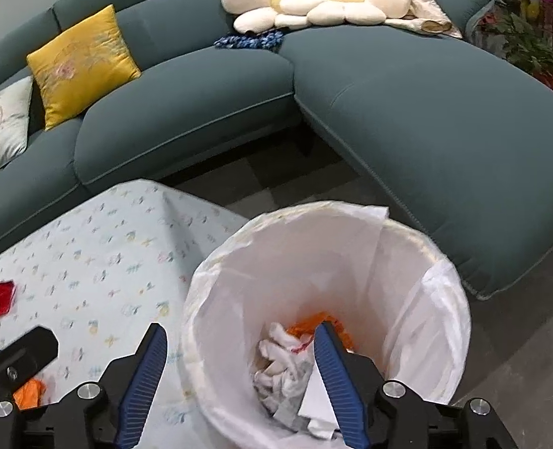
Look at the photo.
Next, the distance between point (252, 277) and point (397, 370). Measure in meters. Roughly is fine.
roughly 0.21 m
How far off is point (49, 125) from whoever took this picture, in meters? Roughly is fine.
roughly 0.94 m
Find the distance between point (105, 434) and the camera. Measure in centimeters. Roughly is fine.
roughly 6 cm
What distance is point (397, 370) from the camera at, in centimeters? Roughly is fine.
roughly 32 cm
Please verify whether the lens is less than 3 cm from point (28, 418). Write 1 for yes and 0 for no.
0
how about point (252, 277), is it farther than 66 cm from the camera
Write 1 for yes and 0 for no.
0
